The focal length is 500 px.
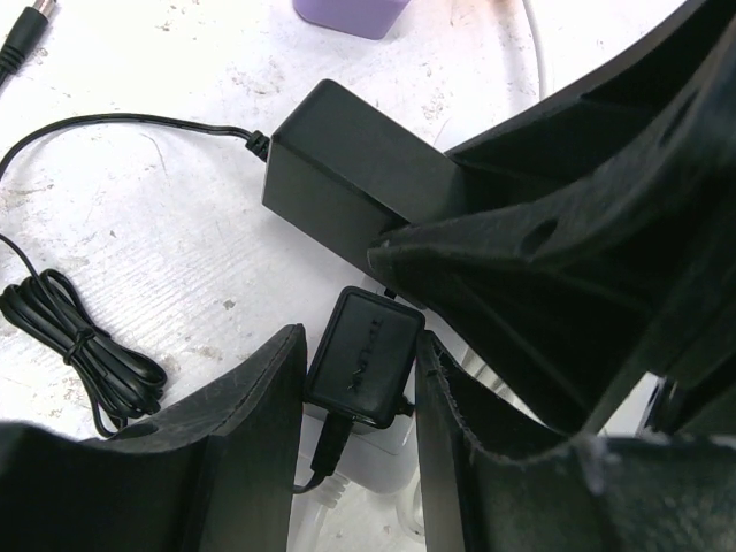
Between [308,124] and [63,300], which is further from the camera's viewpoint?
[63,300]

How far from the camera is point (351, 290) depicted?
141 millimetres

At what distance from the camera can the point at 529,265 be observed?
87 millimetres

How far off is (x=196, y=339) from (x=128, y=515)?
15.3 cm

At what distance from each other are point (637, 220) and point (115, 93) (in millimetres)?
209

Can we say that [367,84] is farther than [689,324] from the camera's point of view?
Yes

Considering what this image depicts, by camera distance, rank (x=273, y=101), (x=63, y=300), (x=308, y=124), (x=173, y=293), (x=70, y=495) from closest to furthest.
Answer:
(x=70, y=495), (x=308, y=124), (x=63, y=300), (x=173, y=293), (x=273, y=101)

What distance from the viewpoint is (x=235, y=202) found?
21.2 centimetres

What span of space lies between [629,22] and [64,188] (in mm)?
339

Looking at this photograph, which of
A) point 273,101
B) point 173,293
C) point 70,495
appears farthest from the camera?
point 273,101

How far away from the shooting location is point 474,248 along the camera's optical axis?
0.345ft

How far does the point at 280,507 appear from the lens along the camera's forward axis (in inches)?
4.18

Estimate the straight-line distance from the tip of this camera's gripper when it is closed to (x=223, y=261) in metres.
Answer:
0.08

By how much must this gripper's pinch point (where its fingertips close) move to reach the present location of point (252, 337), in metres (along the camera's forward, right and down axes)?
(0.055, -0.045, 0.006)

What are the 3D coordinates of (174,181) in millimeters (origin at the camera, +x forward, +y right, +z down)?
(205, -79, -39)

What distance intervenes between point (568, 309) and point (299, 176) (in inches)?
3.53

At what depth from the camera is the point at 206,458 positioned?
0.06 meters

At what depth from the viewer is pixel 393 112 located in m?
0.25

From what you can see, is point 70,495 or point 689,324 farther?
point 689,324

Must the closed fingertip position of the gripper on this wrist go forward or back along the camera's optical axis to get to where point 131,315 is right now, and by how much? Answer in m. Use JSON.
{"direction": "forward", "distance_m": 0.042}

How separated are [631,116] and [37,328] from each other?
19.0 centimetres

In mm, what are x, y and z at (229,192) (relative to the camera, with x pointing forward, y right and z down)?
(212, -59, -35)

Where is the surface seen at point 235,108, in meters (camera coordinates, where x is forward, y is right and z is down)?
(0.220, -0.058, -0.073)

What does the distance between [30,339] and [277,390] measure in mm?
127

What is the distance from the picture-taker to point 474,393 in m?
0.09

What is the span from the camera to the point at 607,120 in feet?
0.39

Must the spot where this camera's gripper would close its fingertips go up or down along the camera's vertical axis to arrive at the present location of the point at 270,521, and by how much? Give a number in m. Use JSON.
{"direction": "down", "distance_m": 0.029}
